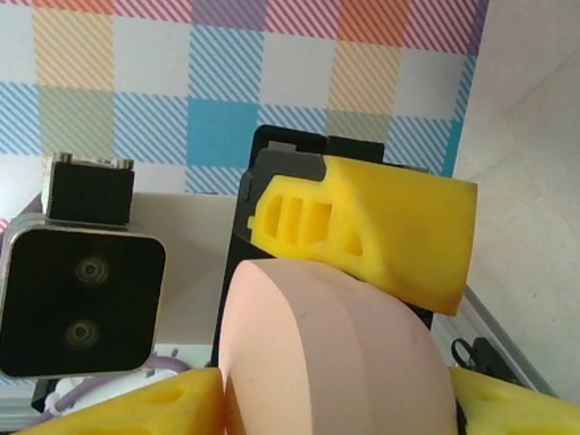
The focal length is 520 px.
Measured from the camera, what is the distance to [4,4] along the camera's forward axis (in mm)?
585

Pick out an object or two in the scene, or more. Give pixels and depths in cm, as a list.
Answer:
- case [338,397]: 6.8 cm

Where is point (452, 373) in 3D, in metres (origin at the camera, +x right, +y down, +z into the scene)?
(0.026, 0.025, 0.084)

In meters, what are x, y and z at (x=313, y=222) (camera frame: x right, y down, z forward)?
(0.005, 0.001, 0.113)

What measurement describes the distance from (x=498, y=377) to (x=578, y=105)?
0.878 feet

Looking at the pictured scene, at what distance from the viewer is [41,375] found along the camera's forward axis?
0.477 feet

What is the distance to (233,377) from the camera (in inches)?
3.52

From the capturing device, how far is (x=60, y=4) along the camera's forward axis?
0.589 meters

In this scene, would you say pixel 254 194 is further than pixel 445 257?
Yes

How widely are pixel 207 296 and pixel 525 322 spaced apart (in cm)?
40.4

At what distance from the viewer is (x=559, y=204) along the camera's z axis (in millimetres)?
439

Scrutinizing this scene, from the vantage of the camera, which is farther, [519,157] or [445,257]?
[519,157]

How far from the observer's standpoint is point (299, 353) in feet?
0.232

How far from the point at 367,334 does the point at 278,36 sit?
1.960 ft

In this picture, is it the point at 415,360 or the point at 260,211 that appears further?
the point at 260,211

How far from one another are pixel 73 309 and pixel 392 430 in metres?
0.108

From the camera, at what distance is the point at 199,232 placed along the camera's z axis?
17.4 cm

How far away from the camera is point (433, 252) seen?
94 millimetres
